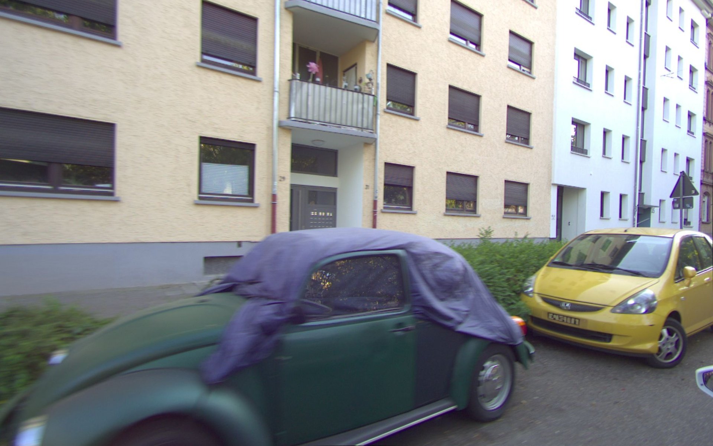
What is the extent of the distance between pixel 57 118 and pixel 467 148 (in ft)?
35.8

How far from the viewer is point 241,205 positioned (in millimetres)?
8173

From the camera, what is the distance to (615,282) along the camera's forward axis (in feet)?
14.1

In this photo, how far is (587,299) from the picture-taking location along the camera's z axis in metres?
4.32

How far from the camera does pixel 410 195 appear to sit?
11.2 metres

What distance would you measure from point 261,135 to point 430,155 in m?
5.51

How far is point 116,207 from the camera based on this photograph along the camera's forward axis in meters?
6.83

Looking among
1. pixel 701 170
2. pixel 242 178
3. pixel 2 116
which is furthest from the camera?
pixel 701 170

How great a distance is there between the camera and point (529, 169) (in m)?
14.8

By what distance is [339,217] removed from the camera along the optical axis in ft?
35.7

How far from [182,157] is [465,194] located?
29.6ft

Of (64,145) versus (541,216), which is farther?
(541,216)

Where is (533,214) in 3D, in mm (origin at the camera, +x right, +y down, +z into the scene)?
(7245, -460, 15163)

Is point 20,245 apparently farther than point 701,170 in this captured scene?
No

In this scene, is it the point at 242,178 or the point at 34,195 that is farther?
the point at 242,178

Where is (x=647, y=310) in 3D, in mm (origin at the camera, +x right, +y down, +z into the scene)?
(3129, 884, 3964)

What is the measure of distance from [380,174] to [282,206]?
3.12m

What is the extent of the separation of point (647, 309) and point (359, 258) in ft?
11.7

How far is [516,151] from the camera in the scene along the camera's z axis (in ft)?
46.9

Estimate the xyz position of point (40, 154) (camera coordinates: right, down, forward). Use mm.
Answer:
(-5422, -1155, 6221)

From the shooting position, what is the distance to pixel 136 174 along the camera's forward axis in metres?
7.00

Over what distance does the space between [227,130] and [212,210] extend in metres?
1.70

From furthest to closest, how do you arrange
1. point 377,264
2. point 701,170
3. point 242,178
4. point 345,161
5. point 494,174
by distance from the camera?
point 701,170 > point 494,174 > point 345,161 > point 242,178 > point 377,264
